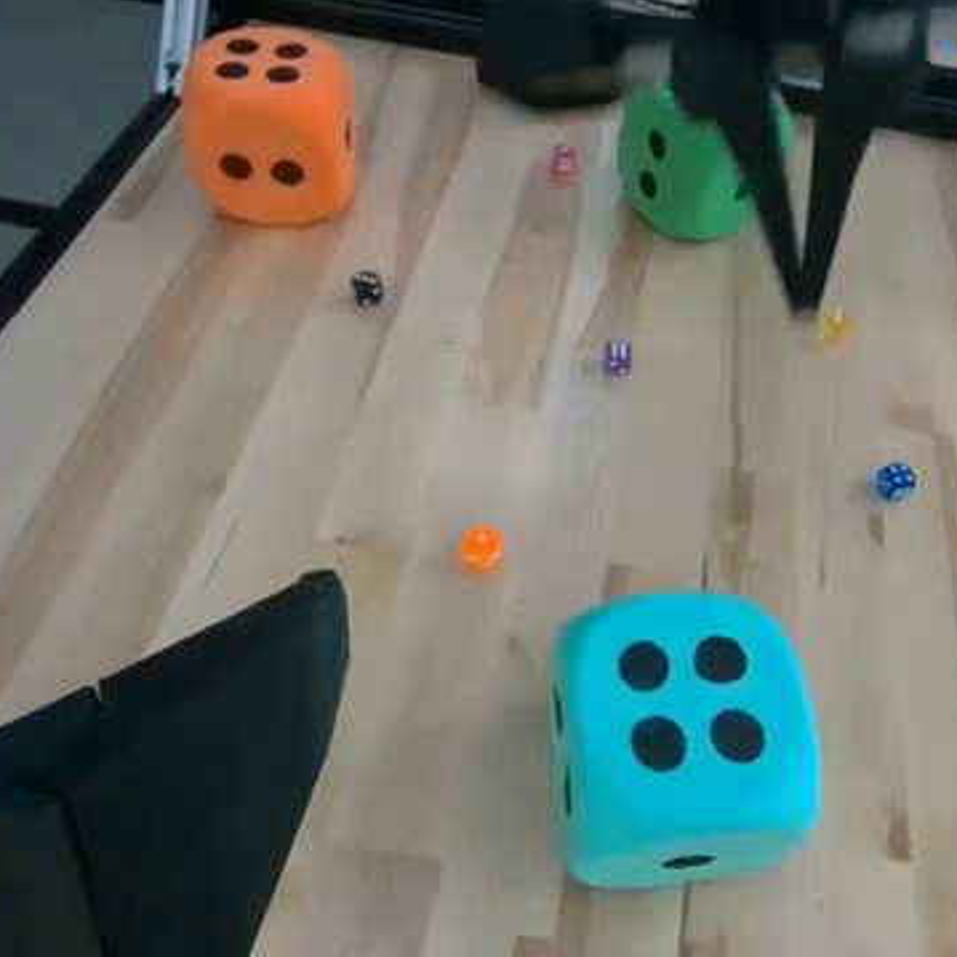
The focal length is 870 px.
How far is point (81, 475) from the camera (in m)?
0.385
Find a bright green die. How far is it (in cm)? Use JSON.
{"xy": [683, 185], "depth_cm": 50.7}
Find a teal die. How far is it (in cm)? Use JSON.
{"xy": [683, 729], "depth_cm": 26.7}
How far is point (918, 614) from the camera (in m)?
0.395
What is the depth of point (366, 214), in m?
0.517
